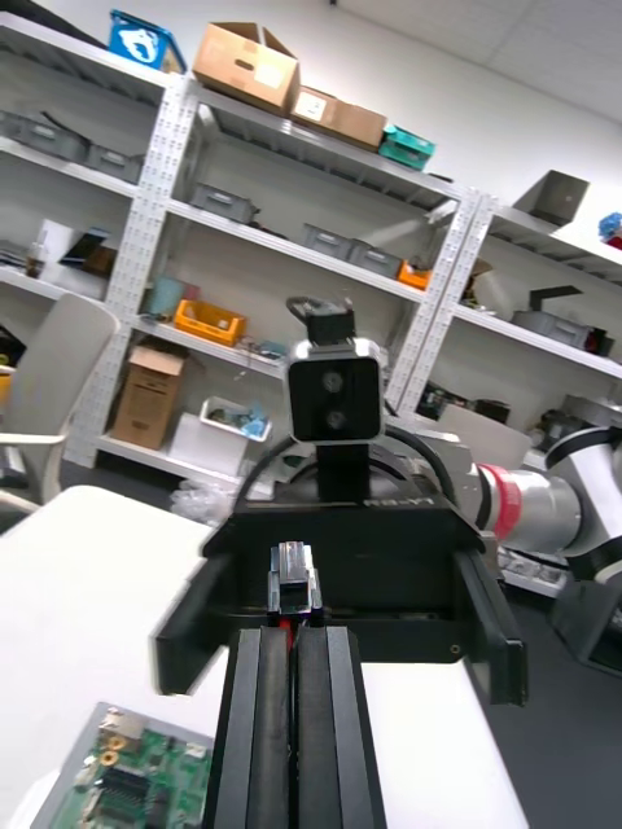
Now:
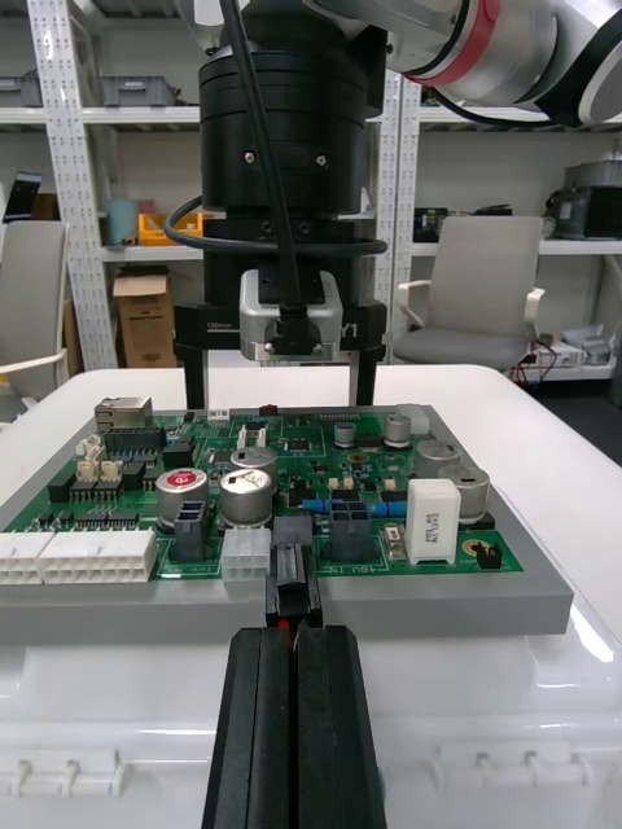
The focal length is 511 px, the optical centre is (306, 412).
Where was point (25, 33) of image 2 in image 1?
[148, 120]
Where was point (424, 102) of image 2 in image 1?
[462, 301]
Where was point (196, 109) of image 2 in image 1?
[266, 235]
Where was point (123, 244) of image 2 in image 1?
[157, 318]
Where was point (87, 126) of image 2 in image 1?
[168, 213]
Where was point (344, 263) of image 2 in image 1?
hidden
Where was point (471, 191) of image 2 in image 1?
[479, 382]
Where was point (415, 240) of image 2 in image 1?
[417, 411]
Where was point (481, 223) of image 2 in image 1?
[478, 420]
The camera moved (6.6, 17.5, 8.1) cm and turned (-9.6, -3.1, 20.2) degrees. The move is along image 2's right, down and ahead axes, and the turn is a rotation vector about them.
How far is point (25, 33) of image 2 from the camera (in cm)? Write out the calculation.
In image 1: (148, 120)
Lens distortion: too large to triangulate
Estimated depth ≈ 219.6 cm
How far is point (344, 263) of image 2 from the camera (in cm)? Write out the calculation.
In image 1: hidden, so can't triangulate
Estimated depth ≈ 24.6 cm
